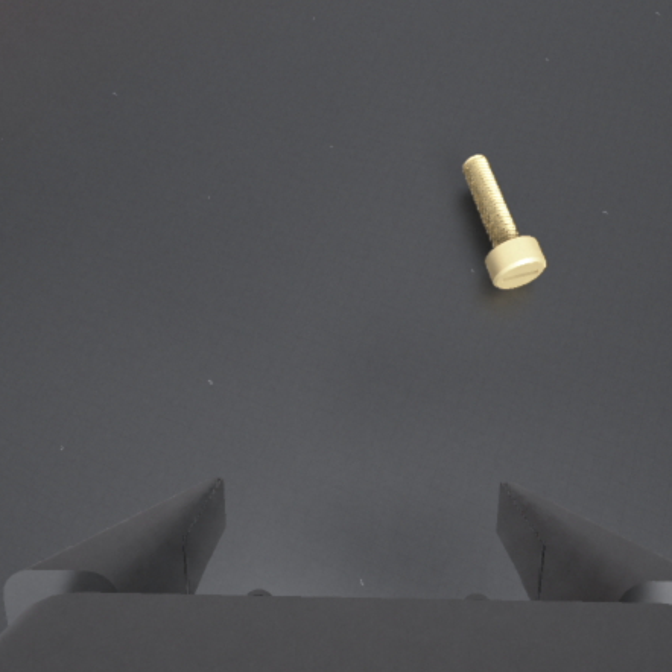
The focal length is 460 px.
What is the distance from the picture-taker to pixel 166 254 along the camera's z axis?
0.320 meters

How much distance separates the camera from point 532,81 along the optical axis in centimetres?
34.5

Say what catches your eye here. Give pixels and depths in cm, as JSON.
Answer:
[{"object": "bolt", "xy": [510, 251], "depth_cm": 25.7}]

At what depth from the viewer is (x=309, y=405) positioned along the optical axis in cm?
26.5

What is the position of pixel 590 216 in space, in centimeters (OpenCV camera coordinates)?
(16.2, -7.5, 29.4)

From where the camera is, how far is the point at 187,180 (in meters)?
0.345

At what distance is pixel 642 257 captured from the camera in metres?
0.278

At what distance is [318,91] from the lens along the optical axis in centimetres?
36.5

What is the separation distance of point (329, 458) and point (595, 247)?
0.682 ft

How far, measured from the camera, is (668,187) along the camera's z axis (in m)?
0.296

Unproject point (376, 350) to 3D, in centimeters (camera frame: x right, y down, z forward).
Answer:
(2.4, 0.9, 27.4)

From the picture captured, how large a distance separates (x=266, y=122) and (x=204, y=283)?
0.460 feet

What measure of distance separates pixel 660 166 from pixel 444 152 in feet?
0.457

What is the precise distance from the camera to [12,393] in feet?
0.955
